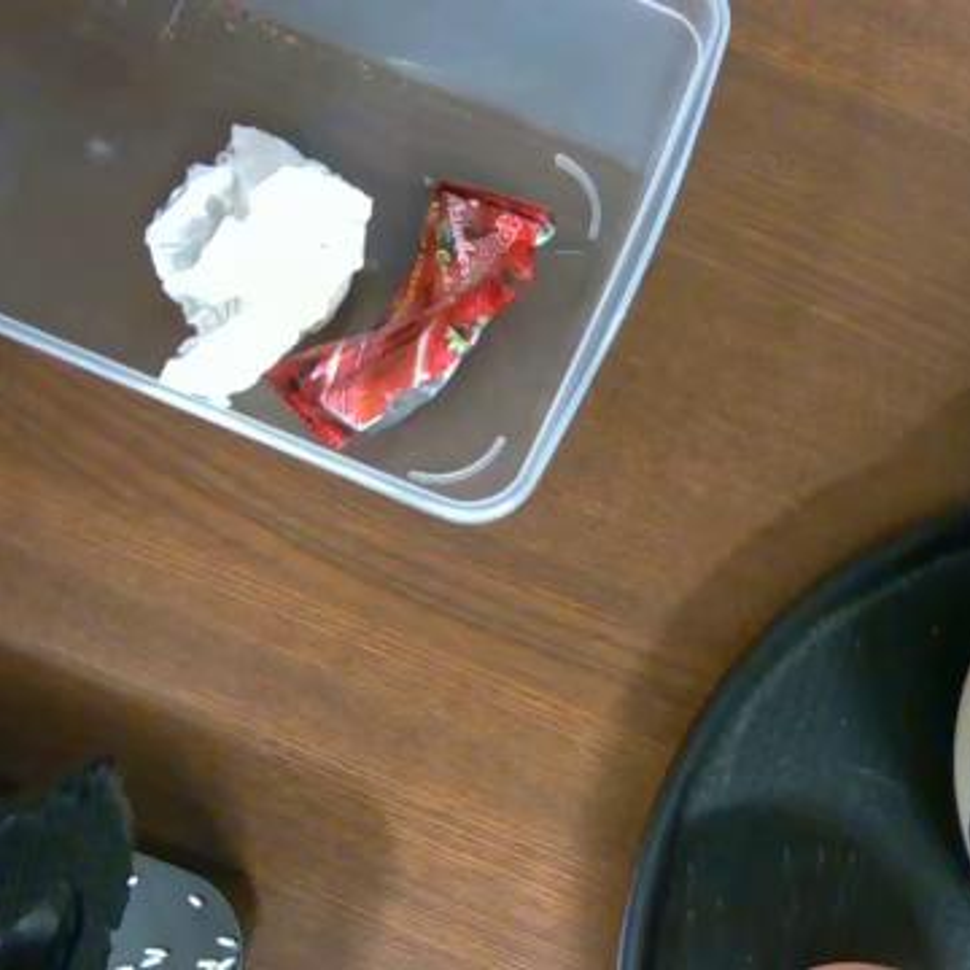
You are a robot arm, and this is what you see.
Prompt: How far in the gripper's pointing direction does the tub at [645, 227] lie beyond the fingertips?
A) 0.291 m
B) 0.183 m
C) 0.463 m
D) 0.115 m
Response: A)

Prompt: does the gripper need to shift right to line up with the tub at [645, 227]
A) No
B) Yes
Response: B)

